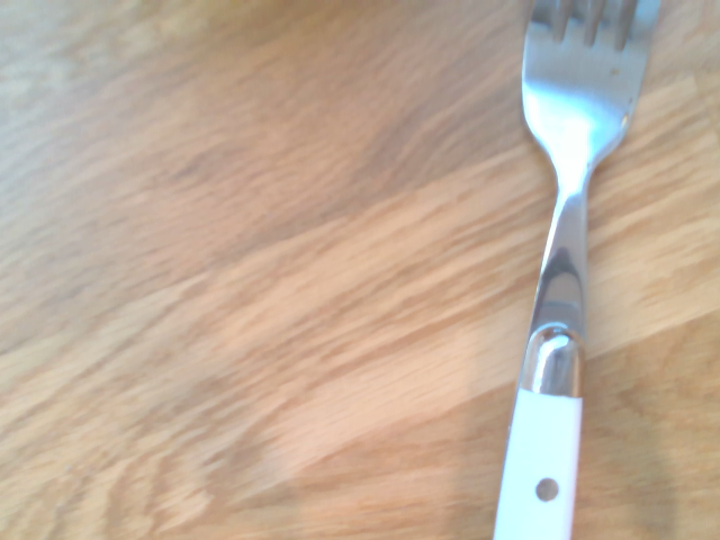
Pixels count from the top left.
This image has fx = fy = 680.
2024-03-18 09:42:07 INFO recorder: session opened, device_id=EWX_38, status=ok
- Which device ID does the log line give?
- The device ID in the log line is EWX_38.
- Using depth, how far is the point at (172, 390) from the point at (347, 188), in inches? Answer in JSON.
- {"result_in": 2.3}
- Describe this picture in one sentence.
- A fork with a shiny metal head and a white handle lies on a wooden surface, partly cut off by the edges of the picture.
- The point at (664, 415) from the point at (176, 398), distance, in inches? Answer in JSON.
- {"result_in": 4.2}
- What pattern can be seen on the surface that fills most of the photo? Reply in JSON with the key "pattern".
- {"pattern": "wood grain"}
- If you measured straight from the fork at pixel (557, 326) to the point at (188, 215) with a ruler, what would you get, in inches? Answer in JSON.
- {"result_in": 3.3}
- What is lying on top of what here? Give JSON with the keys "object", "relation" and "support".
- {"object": "fork", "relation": "on", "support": "wooden surface"}
